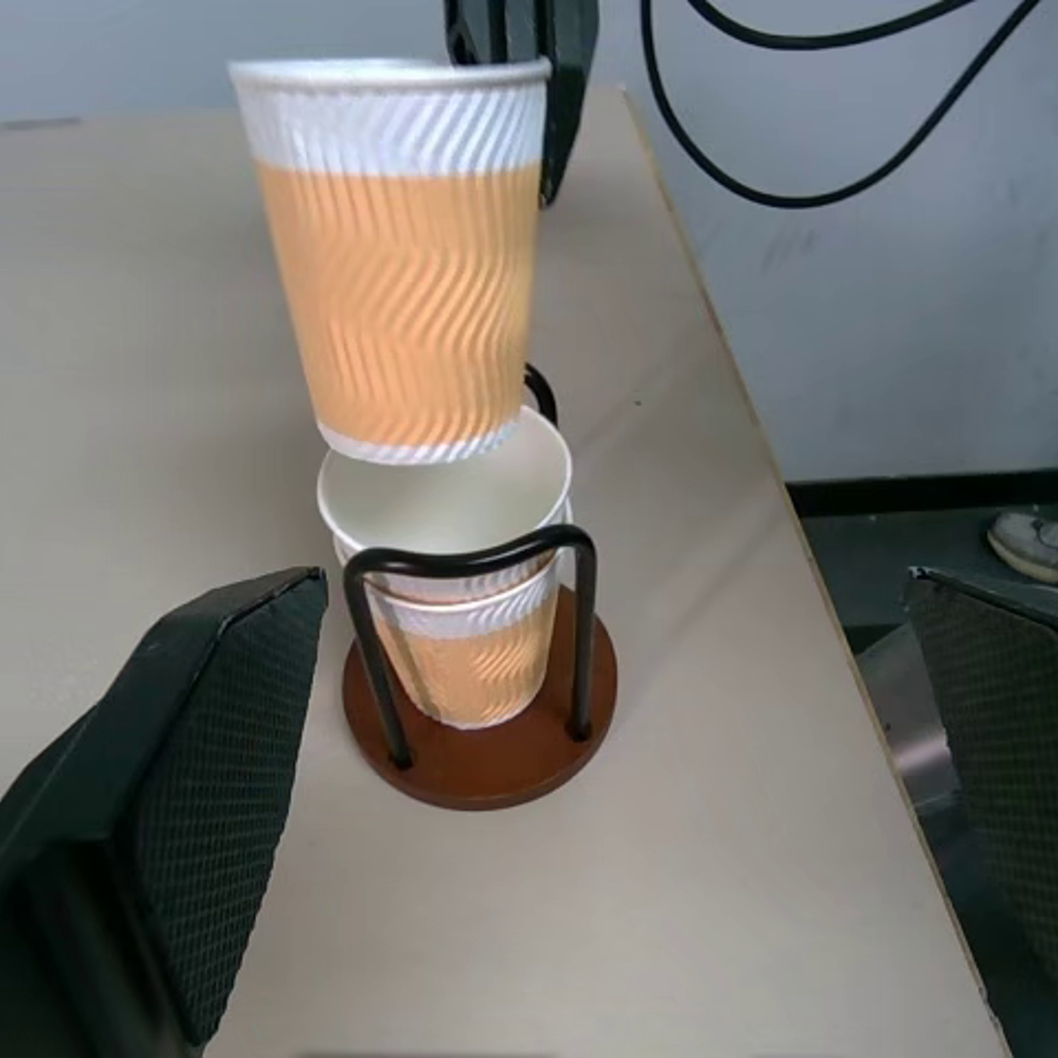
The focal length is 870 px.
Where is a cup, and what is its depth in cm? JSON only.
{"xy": [395, 164], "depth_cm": 17.5}
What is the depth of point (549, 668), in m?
0.324
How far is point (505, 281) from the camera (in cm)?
20.2
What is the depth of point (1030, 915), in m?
0.078
